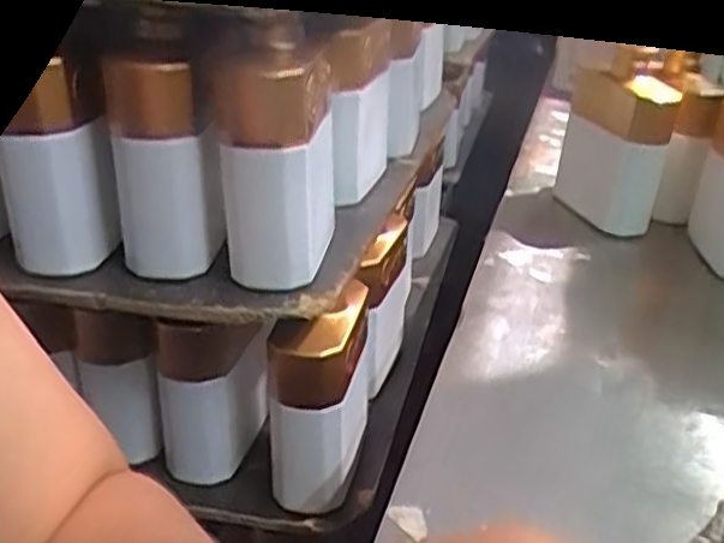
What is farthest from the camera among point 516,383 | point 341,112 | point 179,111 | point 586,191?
point 586,191

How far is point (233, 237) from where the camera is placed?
50.0cm

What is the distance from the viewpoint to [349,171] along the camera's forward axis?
0.61 metres

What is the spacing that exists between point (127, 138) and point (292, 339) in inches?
6.09

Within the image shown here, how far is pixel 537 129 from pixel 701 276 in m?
0.28

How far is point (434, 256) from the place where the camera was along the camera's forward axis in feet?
3.13

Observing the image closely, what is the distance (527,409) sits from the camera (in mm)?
510

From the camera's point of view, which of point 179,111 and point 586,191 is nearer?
point 179,111

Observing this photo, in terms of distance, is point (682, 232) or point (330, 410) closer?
point (330, 410)

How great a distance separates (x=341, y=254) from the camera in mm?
540

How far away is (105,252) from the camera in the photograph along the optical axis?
52.9 centimetres

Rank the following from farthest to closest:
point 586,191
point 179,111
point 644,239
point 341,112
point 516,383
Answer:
point 586,191
point 644,239
point 341,112
point 516,383
point 179,111

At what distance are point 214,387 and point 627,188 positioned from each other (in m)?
0.35

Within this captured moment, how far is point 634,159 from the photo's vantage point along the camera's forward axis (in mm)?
566

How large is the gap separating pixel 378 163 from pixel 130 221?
9.07 inches

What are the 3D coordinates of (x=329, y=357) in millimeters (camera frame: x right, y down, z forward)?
(-20, 54, 523)

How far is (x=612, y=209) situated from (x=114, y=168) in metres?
0.41

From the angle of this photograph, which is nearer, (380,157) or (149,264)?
(149,264)

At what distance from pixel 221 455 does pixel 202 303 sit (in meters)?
0.14

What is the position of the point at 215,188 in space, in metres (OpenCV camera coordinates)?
(-0.094, -0.053, 0.534)

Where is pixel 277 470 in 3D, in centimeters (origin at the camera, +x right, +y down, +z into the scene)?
(-5.8, 13.8, 57.7)

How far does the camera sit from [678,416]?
0.47m

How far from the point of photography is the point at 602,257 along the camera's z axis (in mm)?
630
